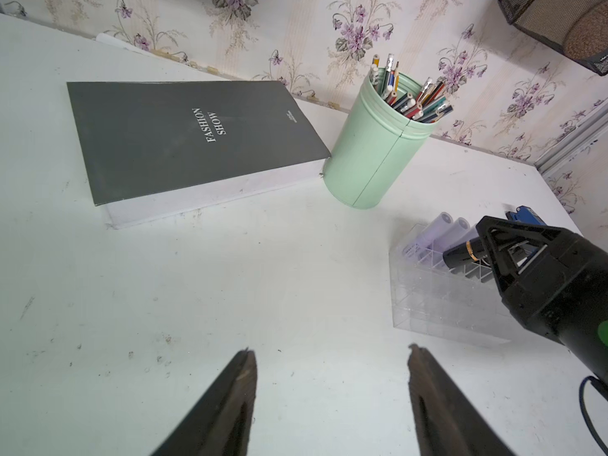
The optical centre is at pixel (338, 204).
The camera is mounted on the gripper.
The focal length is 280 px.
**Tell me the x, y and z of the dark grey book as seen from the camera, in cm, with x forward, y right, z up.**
31.8, -17.2, 6.1

